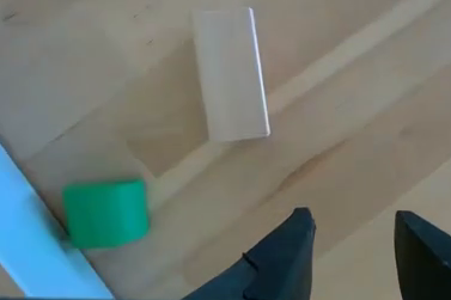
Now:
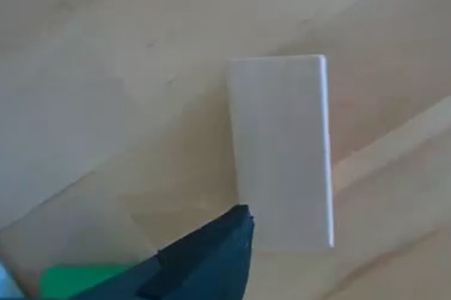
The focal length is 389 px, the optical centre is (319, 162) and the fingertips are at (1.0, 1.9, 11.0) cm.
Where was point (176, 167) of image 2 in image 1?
[156, 104]
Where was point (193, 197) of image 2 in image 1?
[169, 125]
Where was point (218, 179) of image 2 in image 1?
[187, 110]
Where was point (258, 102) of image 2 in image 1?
[213, 42]
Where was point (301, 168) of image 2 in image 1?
[243, 86]
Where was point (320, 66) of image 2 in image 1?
[249, 15]
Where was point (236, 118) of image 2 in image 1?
[201, 57]
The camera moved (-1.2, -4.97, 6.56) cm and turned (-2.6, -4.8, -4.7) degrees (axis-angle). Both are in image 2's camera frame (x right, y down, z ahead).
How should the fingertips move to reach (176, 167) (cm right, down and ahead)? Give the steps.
In image 1: (156, 104)
Lens distortion: small
Without the rotation = (156, 104) rotated by (2.6, 4.8, 4.7) degrees = (198, 76)
Parallax in y = 76 - 167 = -91 px
Pixels from centre = 76 - 162 = -86 px
Depth = (focal length * move down - pixels from centre * move ahead) / parallax = (389 * (-4.97) - (-86) * 6.56) / (-91) = (-1933.33 - (-564.16)) / (-91) = -1369.17 / (-91) = 15.0 cm
Right of the camera = (x - centre x) * depth / focal length = (176 - 319) * 15.0 / 389 = -5.5 cm
Down from the camera = (y - centre y) * depth / focal length = (167 - 162) * 15.0 / 389 = 0.2 cm
Offset = (right, down, depth) - fingertips = (-5.5, 0.2, 15.0) - (1.0, 1.9, 11.0) = (-6.5, -1.7, 4.0) cm
Between the fingers? no
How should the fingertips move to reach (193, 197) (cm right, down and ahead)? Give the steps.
In image 1: (169, 125)
Lens distortion: small
Without the rotation = (169, 125) rotated by (2.6, 4.8, 4.7) degrees = (209, 98)
Parallax in y = 98 - 197 = -99 px
Pixels from centre = 98 - 162 = -64 px
Depth = (focal length * move down - pixels from centre * move ahead) / parallax = (389 * (-4.97) - (-64) * 6.56) / (-99) = (-1933.33 - (-419.84)) / (-99) = -1513.49 / (-99) = 15.3 cm
Right of the camera = (x - centre x) * depth / focal length = (193 - 319) * 15.3 / 389 = -5.0 cm
Down from the camera = (y - centre y) * depth / focal length = (197 - 162) * 15.3 / 389 = 1.4 cm
Offset = (right, down, depth) - fingertips = (-5.0, 1.4, 15.3) - (1.0, 1.9, 11.0) = (-6.0, -0.5, 4.3) cm
Between the fingers? no
